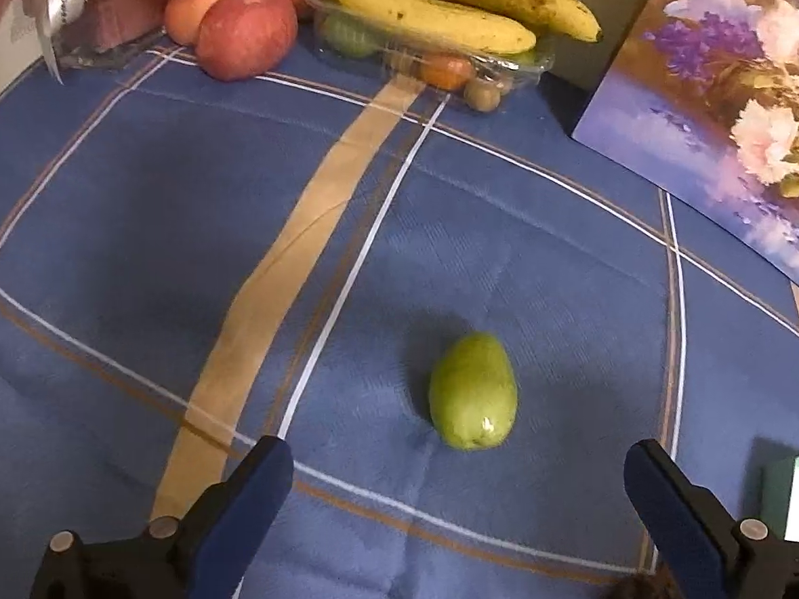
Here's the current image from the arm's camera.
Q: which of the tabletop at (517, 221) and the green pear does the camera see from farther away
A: tabletop
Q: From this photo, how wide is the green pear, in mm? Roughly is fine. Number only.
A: 37
